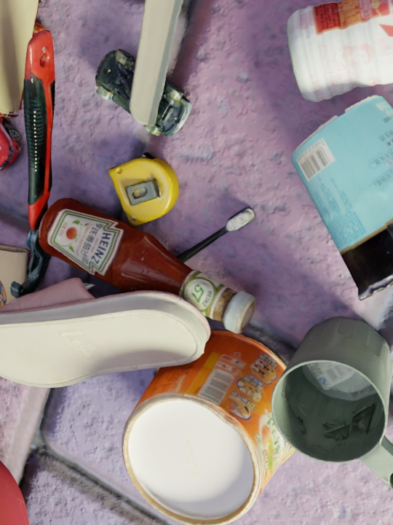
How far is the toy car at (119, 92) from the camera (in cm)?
57.0
